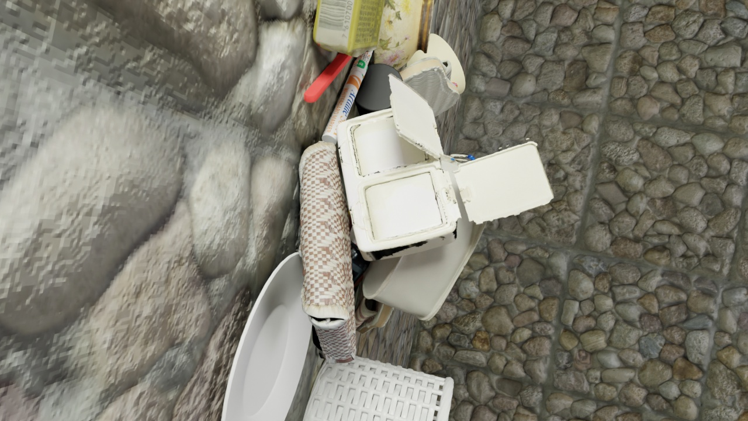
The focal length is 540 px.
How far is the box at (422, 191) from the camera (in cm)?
47.9
